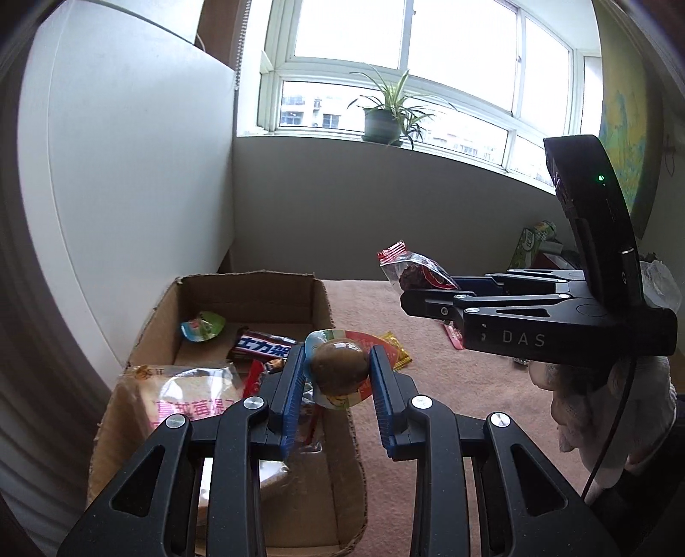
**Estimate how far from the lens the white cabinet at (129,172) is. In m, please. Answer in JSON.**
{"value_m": 0.216}

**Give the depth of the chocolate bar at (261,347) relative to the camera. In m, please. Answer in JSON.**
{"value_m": 0.240}

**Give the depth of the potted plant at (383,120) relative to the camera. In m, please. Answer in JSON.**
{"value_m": 0.704}

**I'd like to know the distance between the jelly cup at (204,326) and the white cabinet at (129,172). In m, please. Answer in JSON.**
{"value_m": 0.207}

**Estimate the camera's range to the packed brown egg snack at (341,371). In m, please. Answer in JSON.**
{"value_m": 0.107}

